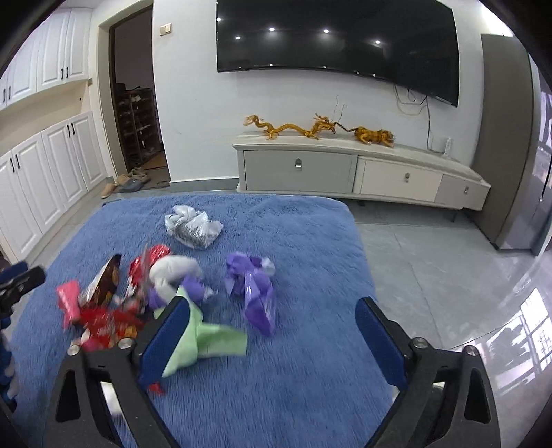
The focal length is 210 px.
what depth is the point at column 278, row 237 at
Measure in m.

0.297 metres

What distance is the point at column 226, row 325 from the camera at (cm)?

19.7 centimetres

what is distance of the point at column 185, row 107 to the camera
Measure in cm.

107.8 centimetres

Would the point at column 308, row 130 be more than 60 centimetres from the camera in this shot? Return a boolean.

True

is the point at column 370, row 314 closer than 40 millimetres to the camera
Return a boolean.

False

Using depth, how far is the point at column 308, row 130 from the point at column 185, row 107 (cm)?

80.0 centimetres

